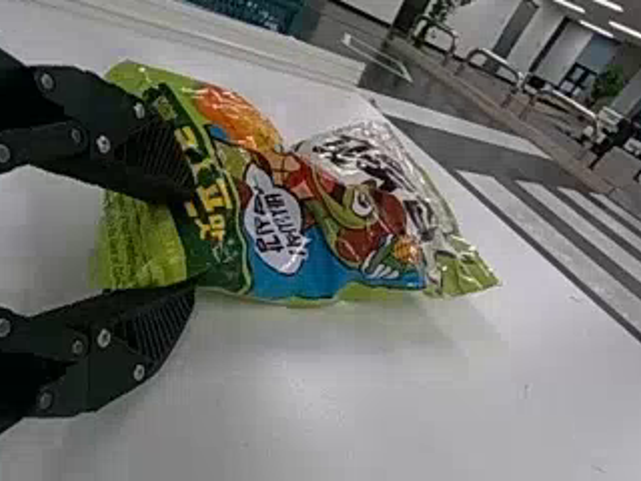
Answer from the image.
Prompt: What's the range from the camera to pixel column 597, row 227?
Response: 399 cm

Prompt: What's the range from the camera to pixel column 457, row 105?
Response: 596 cm

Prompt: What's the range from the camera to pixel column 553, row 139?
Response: 665 cm

